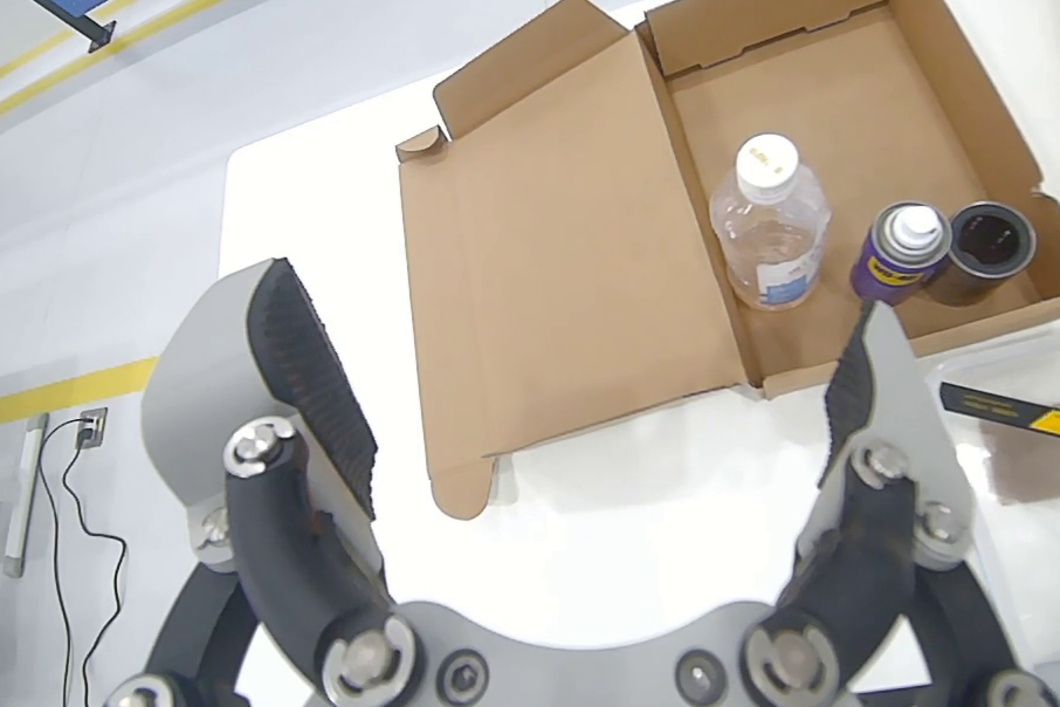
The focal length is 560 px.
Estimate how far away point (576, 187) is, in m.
0.461
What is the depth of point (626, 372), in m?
0.402
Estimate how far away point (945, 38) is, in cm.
40.7
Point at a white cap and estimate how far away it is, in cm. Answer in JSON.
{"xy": [768, 164], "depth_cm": 27.3}
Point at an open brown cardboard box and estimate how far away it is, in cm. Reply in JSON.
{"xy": [524, 224], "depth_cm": 48.0}
